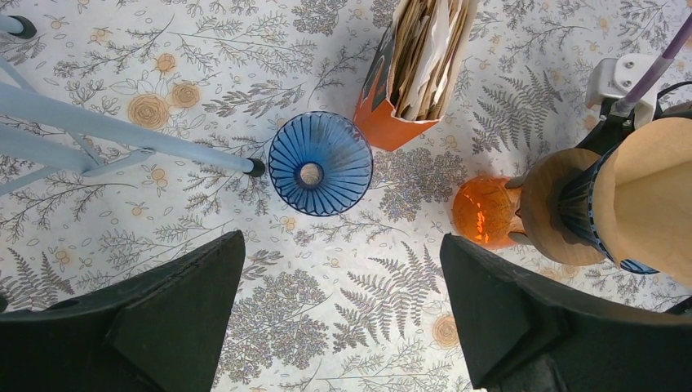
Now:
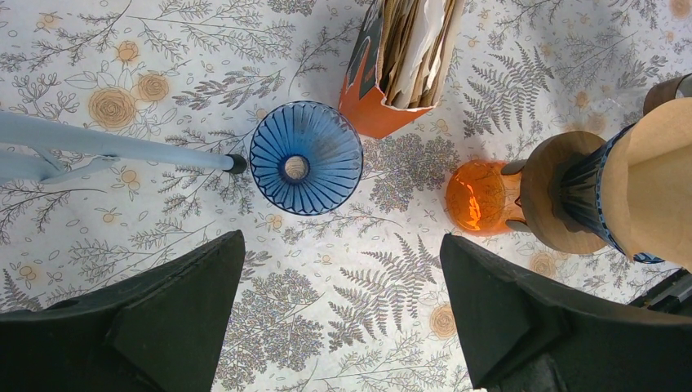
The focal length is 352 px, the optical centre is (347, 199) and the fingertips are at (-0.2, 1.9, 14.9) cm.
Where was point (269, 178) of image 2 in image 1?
[285, 181]
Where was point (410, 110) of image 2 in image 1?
[418, 122]
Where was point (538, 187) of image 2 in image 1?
[537, 199]
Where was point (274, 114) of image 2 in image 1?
[293, 122]
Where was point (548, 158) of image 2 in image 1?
[548, 172]
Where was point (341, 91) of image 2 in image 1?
[356, 105]
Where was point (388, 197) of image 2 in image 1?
[397, 206]
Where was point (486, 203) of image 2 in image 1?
[492, 218]
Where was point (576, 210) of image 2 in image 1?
[573, 222]
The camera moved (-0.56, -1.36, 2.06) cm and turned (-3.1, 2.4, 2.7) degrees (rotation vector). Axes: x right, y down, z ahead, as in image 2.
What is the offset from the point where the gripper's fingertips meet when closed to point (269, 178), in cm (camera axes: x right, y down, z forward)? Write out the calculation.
Match in image 1: (285, 181)
Lens distortion: small
With the camera's turn undone = (285, 181) rotated by (3.1, -2.4, -2.7) degrees = (268, 165)
Shift in y = 165 - 178 = -13 px
Pixels from centre = 165 - 199 = -34 px
Depth = (focal length * move down - pixels from centre * move ahead) / shift = (352 * (-1.36) - (-34) * 2.06) / (-13) = (-478.72 - (-70.04)) / (-13) = -408.68 / (-13) = 31.4 cm
Right of the camera = (x - centre x) * depth / focal length = (269 - 347) * 31.4 / 352 = -7.0 cm
Down from the camera = (y - centre y) * depth / focal length = (178 - 199) * 31.4 / 352 = -1.9 cm
From the fingertips = (right, down, depth) - fingertips = (-7.0, -1.9, 31.4) - (-0.2, 1.9, 14.9) = (-6.8, -3.8, 16.5) cm
Between the fingers? no
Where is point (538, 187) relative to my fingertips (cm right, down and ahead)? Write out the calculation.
Match in image 1: (537, 199)
Lens distortion: small
With the camera's turn undone = (537, 199) rotated by (3.1, -2.4, -2.7) degrees = (518, 172)
Shift in x = 518 - 538 = -20 px
Pixels from centre = 518 - 347 = 171 px
Depth = (focal length * move right - pixels from centre * move ahead) / shift = (352 * (-0.56) - 171 * 2.06) / (-20) = (-197.12 - 352.26) / (-20) = -549.38 / (-20) = 27.5 cm
Right of the camera = (x - centre x) * depth / focal length = (538 - 347) * 27.5 / 352 = 14.9 cm
Down from the camera = (y - centre y) * depth / focal length = (187 - 199) * 27.5 / 352 = -0.9 cm
From the fingertips = (right, down, depth) - fingertips = (14.9, -0.9, 27.5) - (-0.2, 1.9, 14.9) = (15.1, -2.8, 12.6) cm
Between the fingers? no
